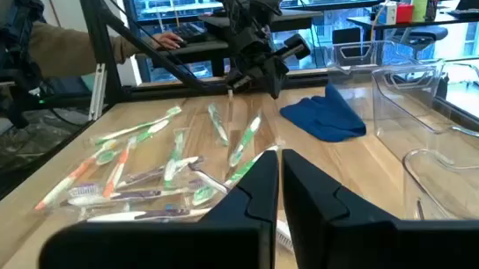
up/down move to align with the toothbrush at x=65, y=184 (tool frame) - 18.1 cm down
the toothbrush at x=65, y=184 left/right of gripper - left
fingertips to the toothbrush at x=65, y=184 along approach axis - 24.1 cm
